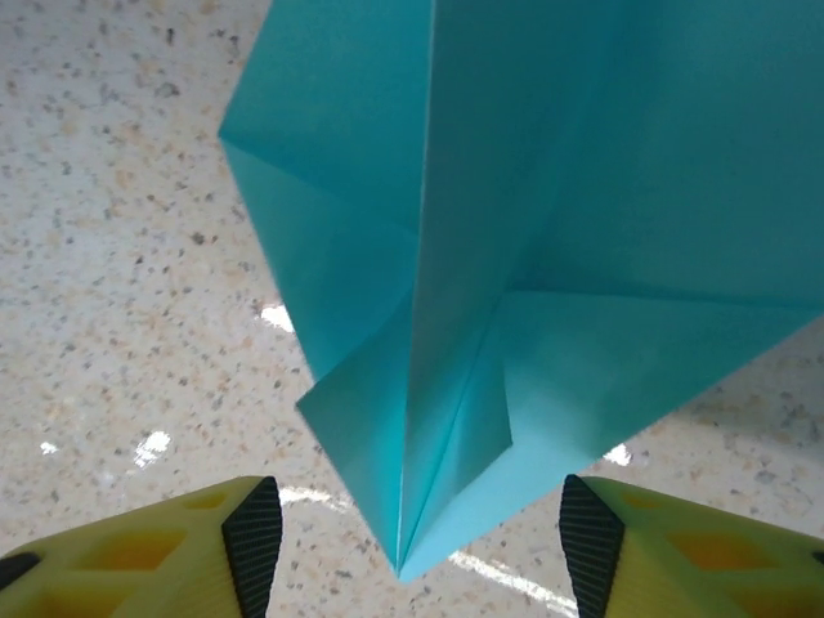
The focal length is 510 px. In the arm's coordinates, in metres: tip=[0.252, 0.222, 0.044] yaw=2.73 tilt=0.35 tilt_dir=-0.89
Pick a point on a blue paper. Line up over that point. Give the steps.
Blue paper: pixel (538, 215)
Going straight down, the gripper lands at: (464, 412)
Error right in the image ~ 0.016 m
Error up in the image ~ 0.050 m
Image right, in the arm's axes = (cos(yaw), sin(yaw)) = (cos(2.73), sin(2.73)) = (-0.916, 0.400)
Image up, in the arm's axes = (-sin(yaw), cos(yaw)) = (-0.400, -0.916)
Move = error right * image right + error up * image up = 0.016 * (-0.916, 0.400) + 0.050 * (-0.400, -0.916) = (-0.035, -0.039) m
Target = tip + move = (0.252, 0.222) + (-0.035, -0.039) = (0.217, 0.183) m
Length of the move = sqrt((-0.035)**2 + (-0.039)**2) = 0.052 m
Lined up before moving (within 0.02 m)? 0.052 >= 0.02, so no
